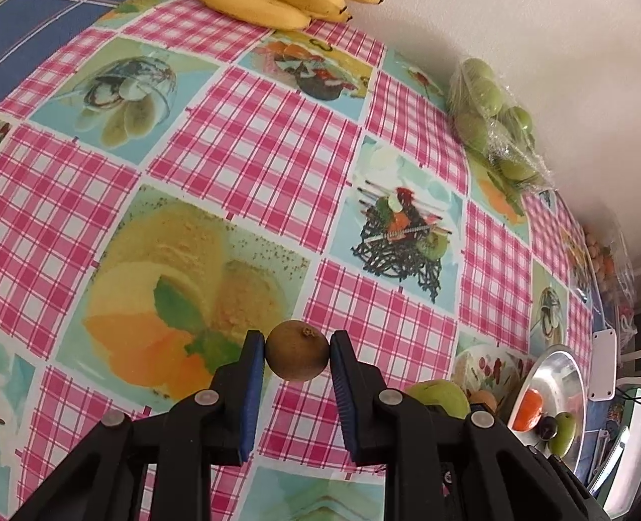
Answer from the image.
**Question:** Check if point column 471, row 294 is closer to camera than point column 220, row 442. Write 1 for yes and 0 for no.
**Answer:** 0

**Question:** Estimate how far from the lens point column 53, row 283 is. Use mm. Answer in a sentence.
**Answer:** Seen from the camera, point column 53, row 283 lies at a depth of 121 mm.

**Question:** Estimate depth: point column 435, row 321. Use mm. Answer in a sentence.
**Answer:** Point column 435, row 321 has a depth from the camera of 215 mm.

